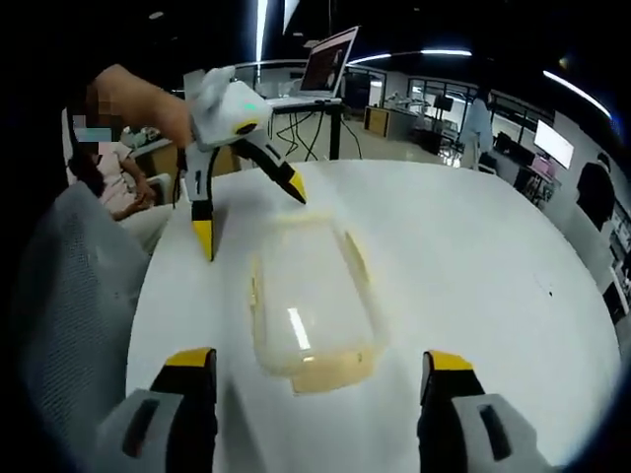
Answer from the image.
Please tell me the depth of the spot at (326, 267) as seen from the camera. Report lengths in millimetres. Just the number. 218
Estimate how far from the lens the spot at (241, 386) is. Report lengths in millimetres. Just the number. 127
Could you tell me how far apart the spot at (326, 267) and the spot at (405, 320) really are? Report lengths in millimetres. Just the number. 97
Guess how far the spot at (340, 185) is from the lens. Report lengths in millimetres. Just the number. 365
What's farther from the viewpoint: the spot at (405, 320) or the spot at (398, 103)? spot at (398, 103)
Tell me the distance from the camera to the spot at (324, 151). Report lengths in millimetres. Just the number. 2911
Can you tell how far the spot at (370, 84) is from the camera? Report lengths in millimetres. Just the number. 4124
